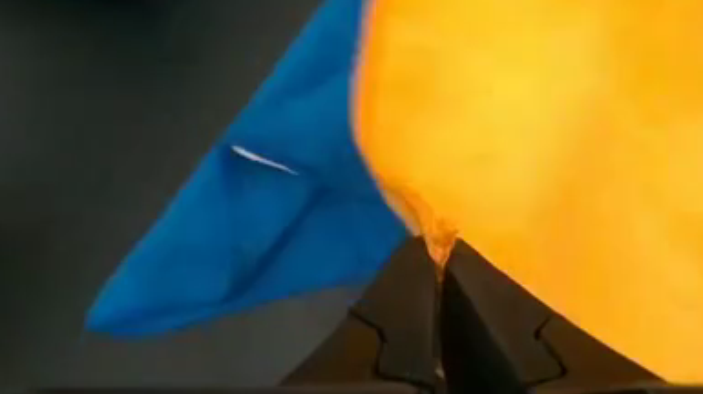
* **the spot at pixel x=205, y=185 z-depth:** 12.8 inches
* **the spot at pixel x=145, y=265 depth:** 12.7 inches
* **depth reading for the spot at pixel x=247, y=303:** 12.4 inches
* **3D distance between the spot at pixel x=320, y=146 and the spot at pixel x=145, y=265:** 4.5 inches
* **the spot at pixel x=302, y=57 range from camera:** 12.9 inches
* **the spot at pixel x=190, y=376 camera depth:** 12.2 inches
